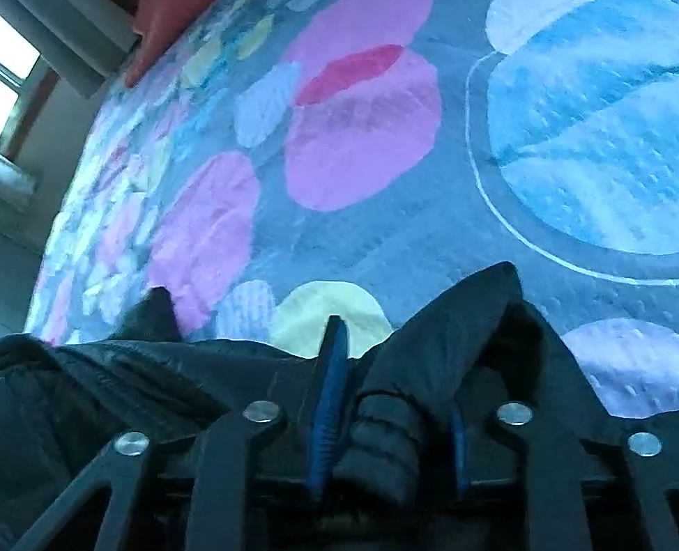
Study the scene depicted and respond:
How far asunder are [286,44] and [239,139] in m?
0.113

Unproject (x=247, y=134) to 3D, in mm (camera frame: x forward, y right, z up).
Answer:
(320, -75, 109)

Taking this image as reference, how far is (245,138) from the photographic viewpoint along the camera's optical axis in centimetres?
32.0

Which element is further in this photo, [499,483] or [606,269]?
[606,269]

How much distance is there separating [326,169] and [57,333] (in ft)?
1.684

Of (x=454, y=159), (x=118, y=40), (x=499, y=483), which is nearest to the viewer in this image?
(x=499, y=483)

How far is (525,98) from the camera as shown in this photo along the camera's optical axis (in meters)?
0.161

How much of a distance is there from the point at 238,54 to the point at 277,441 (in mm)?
478

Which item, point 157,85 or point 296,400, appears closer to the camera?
point 296,400

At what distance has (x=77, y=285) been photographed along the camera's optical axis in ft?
1.714

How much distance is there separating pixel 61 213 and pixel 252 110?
87.3 centimetres

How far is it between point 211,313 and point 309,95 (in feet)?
0.524

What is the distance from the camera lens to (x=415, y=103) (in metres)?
0.207

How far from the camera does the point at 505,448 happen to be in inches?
2.85

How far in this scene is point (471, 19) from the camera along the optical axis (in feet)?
0.669

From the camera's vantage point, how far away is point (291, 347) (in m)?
0.203

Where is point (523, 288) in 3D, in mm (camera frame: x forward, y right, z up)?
(135, 62, -5)

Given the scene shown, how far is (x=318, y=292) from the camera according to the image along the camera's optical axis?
0.667 ft

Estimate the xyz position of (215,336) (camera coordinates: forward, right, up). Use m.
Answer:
(0.248, -0.074, -0.037)

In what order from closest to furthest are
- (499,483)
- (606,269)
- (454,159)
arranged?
(499,483) → (606,269) → (454,159)

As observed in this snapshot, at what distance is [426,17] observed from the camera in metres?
0.231

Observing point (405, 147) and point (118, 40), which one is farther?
point (118, 40)

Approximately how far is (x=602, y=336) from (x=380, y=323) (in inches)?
3.44
